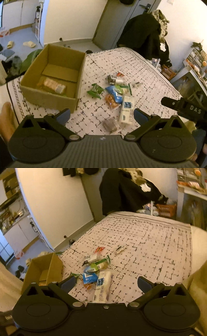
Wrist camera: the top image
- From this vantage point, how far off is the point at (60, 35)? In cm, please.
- About 110.2cm
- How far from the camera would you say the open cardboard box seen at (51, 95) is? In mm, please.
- About 185mm
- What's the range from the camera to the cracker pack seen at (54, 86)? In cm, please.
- About 26.5cm
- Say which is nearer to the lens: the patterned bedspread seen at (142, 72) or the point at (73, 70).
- The point at (73, 70)
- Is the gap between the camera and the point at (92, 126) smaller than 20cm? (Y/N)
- N
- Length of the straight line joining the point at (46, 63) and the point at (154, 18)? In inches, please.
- About 31.2in
